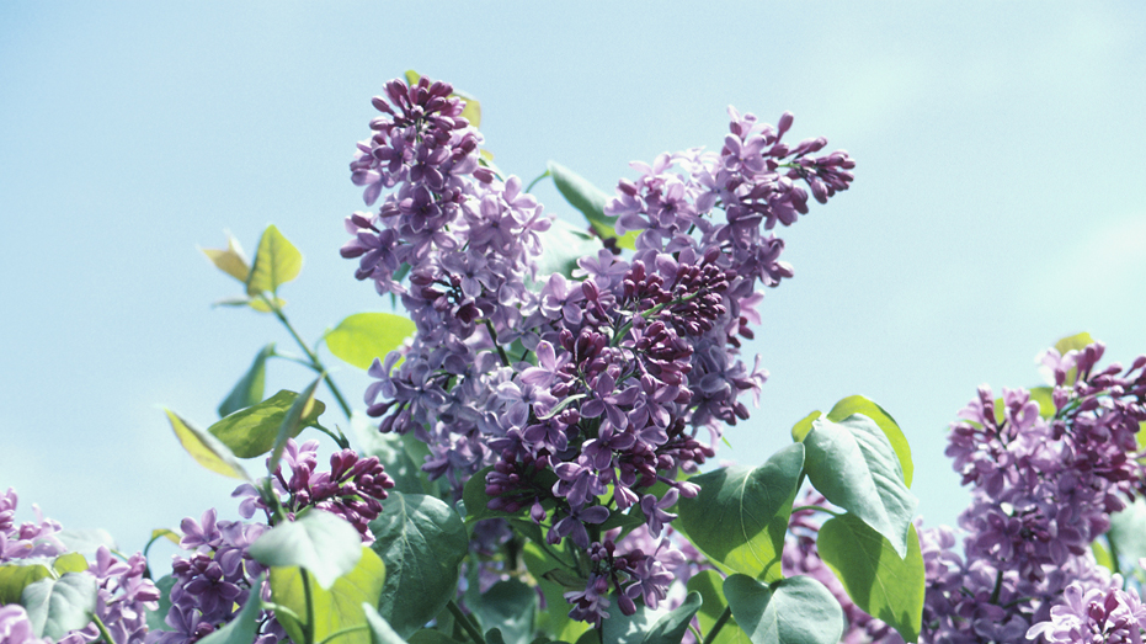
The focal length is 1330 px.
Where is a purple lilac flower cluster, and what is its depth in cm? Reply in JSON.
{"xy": [584, 330], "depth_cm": 48.9}
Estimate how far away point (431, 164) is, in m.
0.52
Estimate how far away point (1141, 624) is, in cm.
49.6
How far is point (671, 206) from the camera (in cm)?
54.7
